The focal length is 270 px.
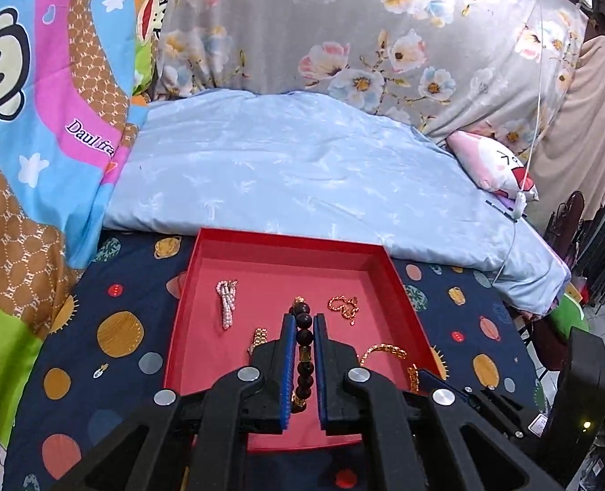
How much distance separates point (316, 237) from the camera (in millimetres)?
371

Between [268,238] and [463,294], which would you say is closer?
[268,238]

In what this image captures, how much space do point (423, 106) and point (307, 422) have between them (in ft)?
3.902

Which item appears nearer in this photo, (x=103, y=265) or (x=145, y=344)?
(x=145, y=344)

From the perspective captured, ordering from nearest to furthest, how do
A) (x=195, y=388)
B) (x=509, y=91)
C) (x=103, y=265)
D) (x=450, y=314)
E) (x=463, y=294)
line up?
(x=195, y=388)
(x=103, y=265)
(x=450, y=314)
(x=463, y=294)
(x=509, y=91)

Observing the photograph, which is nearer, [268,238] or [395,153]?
[268,238]

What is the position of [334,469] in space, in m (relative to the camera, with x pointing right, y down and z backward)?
(0.027, 0.191, -0.175)

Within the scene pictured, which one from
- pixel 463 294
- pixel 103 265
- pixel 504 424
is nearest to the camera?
pixel 504 424

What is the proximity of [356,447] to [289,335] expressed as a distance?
0.180 metres

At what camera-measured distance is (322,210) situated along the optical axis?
0.427 metres

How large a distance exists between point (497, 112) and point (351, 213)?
40.89 inches

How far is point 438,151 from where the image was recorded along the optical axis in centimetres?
101.4

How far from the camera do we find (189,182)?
1.306 ft

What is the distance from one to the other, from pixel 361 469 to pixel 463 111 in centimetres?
126.4

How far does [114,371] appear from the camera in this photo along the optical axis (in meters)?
0.195

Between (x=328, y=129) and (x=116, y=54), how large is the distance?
65.8 cm

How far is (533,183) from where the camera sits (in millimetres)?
837

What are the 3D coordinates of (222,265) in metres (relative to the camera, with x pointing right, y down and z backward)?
(-0.100, 0.025, -0.331)

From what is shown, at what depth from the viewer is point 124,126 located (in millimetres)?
426

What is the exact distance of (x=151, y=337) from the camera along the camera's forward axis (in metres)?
0.236

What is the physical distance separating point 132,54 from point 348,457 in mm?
840

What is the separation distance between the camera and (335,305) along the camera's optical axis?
12.83 inches

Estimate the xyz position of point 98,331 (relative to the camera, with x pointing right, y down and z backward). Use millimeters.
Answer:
(-215, 90, -218)
